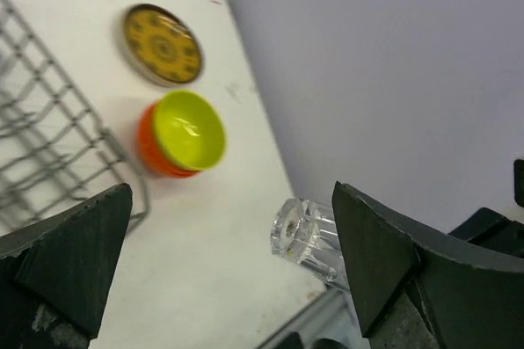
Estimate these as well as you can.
Operator: Which direction and how far sideways to align the fingertips with the orange bowl at 156,160? No need to be exact.
Robot: 11 centimeters to the left
Operator: Report the distance the orange bowl at 156,160 lies ahead of the fingertips along the gripper's heading. No need to be exact.
Robot: 20 centimeters
Operator: You're trying to reach the dish rack at 40,151. Move left or right?
Robot: Left
Operator: In the direction the gripper is pointing, how far off is the dish rack at 40,151? No need to be exact.
Robot: 18 centimeters
